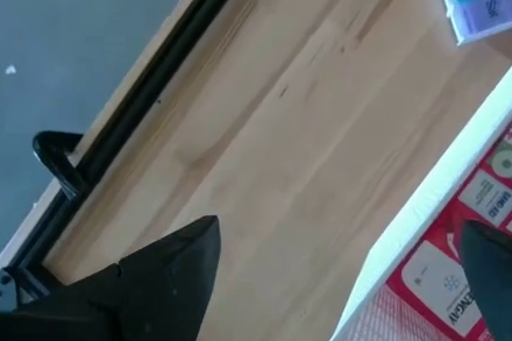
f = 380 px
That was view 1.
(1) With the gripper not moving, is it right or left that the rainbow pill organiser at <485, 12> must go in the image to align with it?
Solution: Left
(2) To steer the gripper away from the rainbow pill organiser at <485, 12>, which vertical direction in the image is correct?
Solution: Down
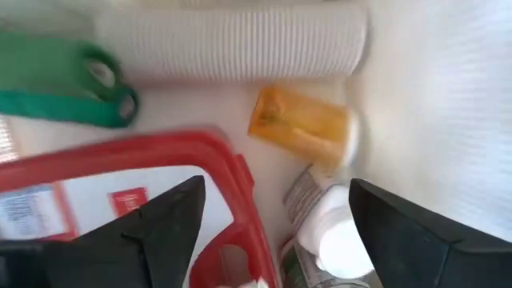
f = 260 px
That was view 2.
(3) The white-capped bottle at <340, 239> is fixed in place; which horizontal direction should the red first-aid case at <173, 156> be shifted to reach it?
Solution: Right
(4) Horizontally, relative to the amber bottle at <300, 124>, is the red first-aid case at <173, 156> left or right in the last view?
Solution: Left
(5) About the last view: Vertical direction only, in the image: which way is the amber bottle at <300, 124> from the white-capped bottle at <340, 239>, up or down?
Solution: Up
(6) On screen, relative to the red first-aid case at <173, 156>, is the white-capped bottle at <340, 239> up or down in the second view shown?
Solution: Down
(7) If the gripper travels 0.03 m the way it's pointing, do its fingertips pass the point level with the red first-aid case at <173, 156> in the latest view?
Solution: Yep
